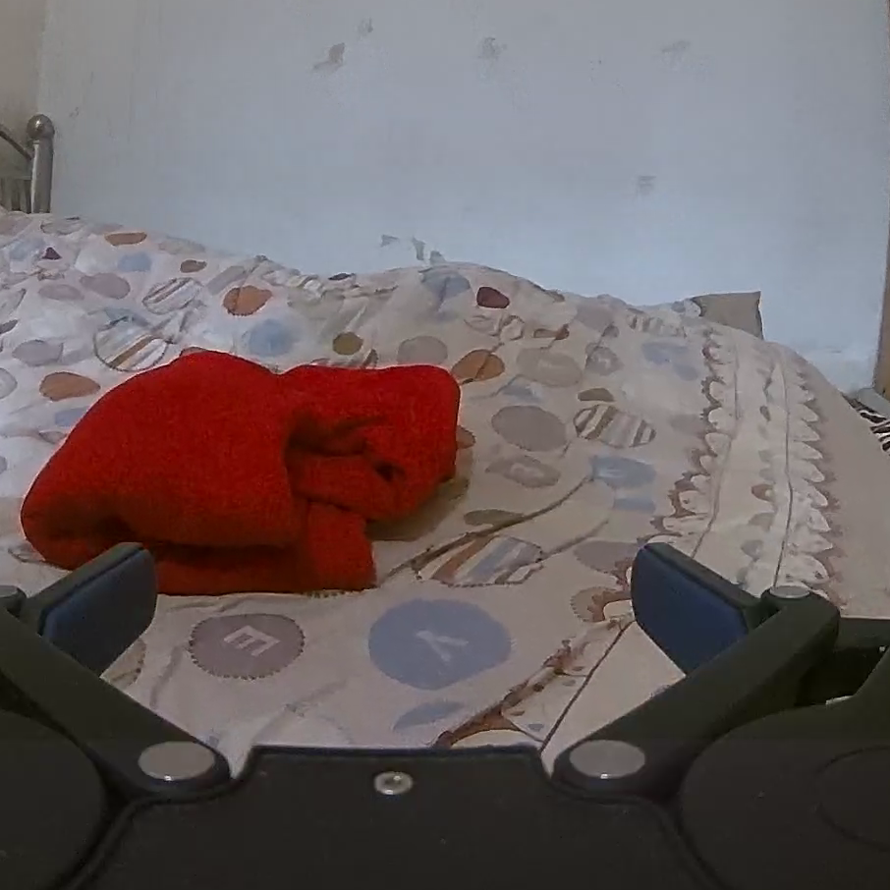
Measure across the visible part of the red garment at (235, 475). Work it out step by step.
True size: about 22.6 cm
Edge pixels: (48, 463), (433, 489)
Apparent size = sqrt((433 - 48)^2 + (489 - 463)^2) = 386 px
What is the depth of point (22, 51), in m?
1.817
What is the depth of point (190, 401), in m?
0.435
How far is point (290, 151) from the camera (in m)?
1.755
